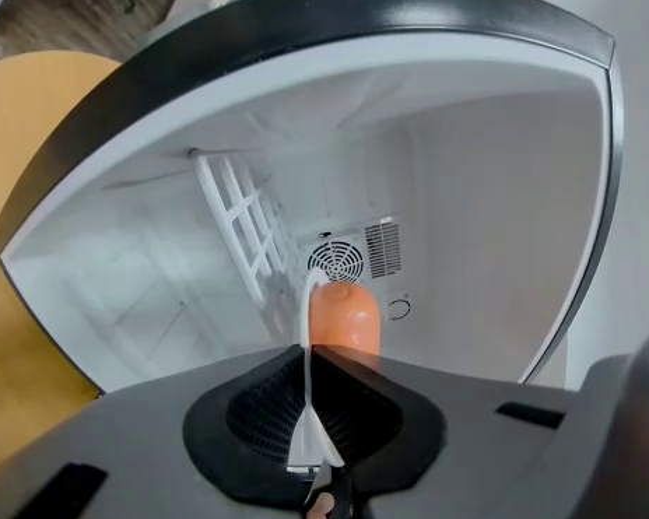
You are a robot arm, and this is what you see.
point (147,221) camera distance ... 9.3 inches
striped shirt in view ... N
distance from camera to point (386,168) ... 9.8 inches
